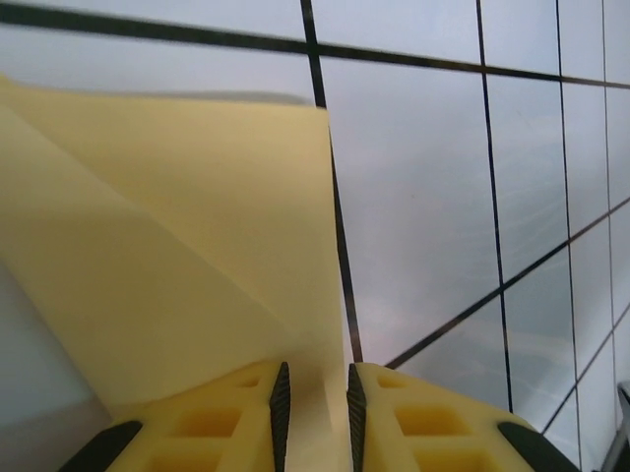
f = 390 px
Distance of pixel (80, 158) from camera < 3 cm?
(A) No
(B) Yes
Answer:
(A)
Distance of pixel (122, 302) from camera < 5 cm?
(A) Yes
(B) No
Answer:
(B)
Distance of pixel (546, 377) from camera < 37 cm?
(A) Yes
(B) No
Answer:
(A)
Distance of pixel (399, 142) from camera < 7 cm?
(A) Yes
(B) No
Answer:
(B)
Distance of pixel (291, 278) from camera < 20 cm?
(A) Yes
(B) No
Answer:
(A)
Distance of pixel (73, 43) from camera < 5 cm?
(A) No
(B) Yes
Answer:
(A)
